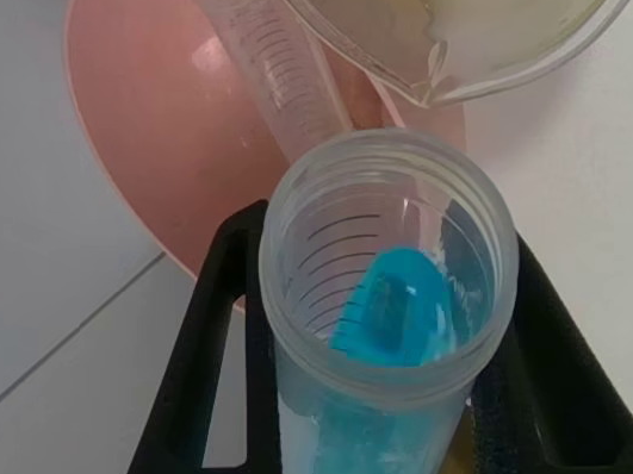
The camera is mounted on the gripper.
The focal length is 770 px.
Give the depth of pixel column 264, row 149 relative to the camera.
324 millimeters
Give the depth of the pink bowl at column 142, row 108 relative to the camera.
301 millimeters
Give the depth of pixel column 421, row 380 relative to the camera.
96 millimeters
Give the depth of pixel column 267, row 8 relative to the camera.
245 millimeters
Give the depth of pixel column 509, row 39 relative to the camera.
149 millimeters
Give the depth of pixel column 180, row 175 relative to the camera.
315 millimeters
